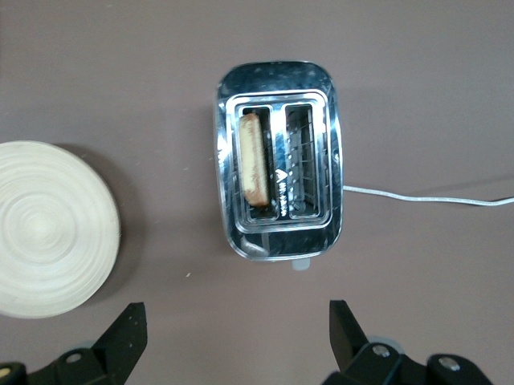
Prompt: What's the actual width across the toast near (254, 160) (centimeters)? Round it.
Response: 3 centimeters

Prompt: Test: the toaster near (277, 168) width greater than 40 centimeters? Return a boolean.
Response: false

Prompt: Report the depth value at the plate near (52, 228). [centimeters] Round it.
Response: 55 centimeters

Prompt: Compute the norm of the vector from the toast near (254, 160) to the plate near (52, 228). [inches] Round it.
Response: 16 inches

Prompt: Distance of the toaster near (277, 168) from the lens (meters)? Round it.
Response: 0.38 meters

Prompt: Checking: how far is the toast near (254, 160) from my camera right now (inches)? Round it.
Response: 15 inches

